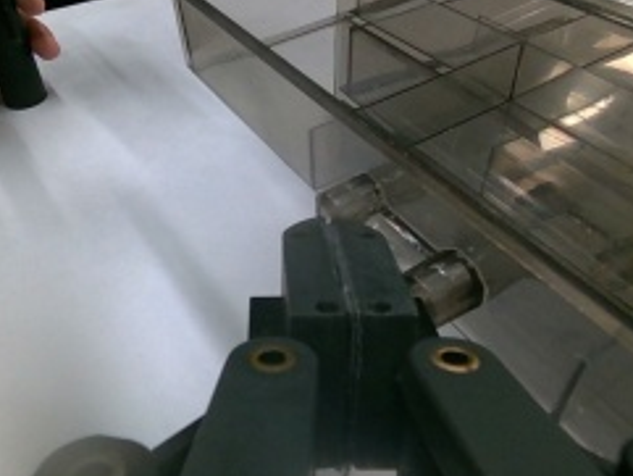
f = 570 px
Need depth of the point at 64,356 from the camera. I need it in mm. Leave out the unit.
188
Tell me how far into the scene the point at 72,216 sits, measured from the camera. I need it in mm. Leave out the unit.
239
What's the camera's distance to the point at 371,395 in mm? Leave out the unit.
79
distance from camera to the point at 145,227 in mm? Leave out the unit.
233
